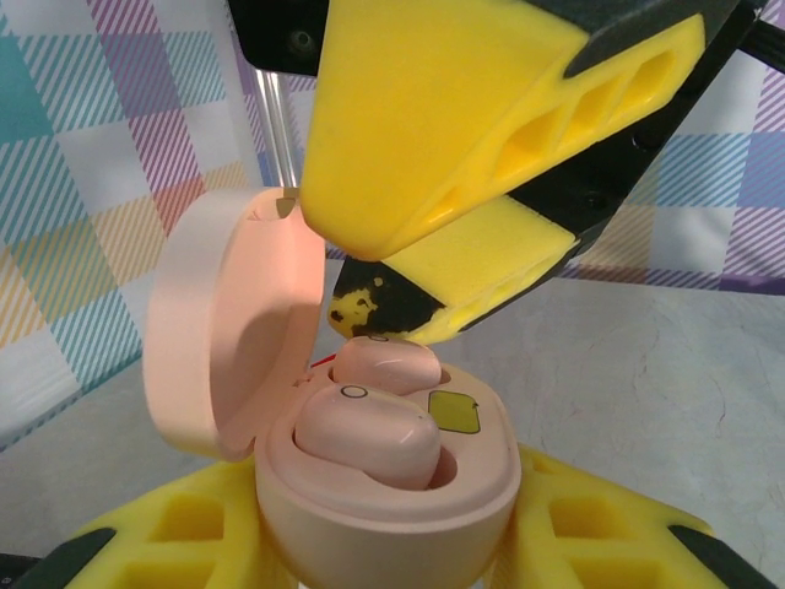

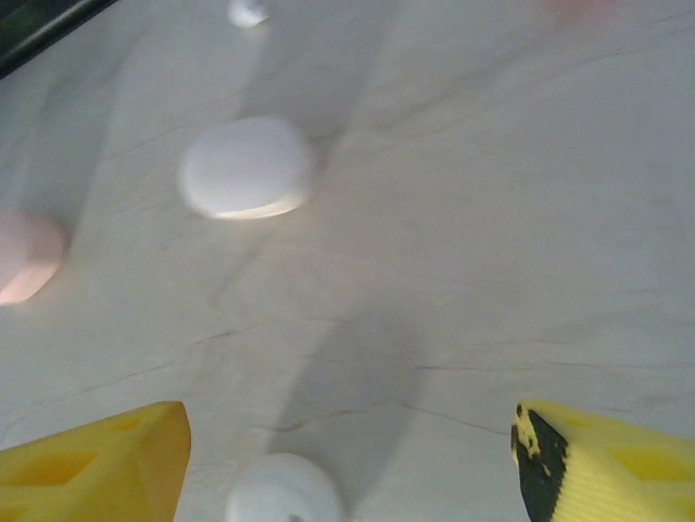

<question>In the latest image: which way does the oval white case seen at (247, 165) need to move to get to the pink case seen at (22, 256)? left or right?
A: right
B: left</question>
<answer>B: left</answer>
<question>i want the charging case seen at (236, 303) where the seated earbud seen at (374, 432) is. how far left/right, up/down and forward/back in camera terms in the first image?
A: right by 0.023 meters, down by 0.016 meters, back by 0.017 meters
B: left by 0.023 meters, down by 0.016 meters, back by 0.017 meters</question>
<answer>A: right by 0.023 meters, down by 0.016 meters, back by 0.017 meters</answer>
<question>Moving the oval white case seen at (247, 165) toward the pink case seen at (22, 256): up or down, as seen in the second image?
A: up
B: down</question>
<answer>B: down</answer>
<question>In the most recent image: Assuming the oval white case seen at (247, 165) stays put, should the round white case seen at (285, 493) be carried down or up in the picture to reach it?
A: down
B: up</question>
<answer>B: up</answer>
